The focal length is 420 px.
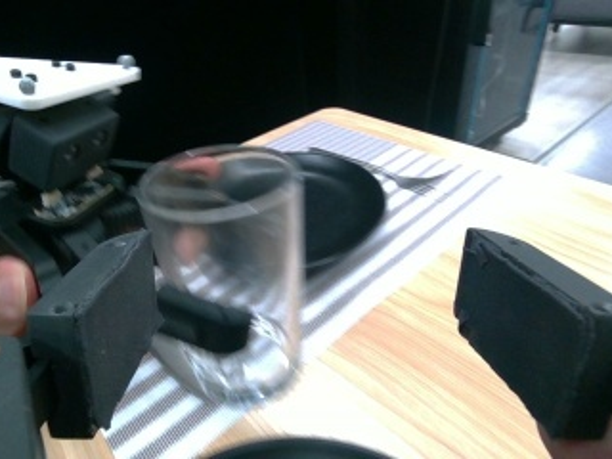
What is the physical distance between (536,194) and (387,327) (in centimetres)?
24.0

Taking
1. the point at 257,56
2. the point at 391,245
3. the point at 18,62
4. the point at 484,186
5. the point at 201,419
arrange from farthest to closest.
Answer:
the point at 257,56
the point at 484,186
the point at 391,245
the point at 201,419
the point at 18,62

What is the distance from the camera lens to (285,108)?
1480 millimetres

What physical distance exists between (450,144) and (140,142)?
890 millimetres

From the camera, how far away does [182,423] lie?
0.257 meters

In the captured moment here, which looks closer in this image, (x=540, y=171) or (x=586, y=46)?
(x=540, y=171)

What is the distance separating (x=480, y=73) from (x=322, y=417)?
1519 millimetres

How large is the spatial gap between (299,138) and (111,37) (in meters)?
0.705

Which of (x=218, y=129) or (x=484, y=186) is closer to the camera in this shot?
(x=484, y=186)

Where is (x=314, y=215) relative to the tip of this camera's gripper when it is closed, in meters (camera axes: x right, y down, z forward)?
(0.008, -0.021, 0.308)

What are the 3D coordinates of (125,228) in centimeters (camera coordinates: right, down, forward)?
(-8.9, -0.1, 19.8)

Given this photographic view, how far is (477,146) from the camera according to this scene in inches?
69.41

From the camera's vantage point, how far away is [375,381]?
0.905 ft

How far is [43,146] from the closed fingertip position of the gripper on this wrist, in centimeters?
11.7

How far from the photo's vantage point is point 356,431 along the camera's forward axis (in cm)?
25.0

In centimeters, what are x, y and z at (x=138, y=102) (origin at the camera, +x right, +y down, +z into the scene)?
(-45.4, -34.6, 109.1)

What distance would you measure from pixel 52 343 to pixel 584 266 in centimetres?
38.9

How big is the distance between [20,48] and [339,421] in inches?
40.61

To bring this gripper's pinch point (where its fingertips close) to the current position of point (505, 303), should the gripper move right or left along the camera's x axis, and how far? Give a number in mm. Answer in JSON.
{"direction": "right", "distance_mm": 39}

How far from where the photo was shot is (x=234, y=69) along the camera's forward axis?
127.3 centimetres

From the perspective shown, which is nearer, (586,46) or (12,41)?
(12,41)

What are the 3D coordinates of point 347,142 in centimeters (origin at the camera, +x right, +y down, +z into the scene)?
(5.4, -11.7, 56.6)

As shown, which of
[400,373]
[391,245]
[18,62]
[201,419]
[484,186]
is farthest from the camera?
[484,186]

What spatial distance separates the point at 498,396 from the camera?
0.264 meters

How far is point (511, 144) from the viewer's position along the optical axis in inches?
75.31

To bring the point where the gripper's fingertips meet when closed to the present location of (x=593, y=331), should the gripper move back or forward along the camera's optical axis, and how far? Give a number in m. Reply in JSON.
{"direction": "back", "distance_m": 0.047}

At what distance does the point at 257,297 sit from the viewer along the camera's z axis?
7.04 inches
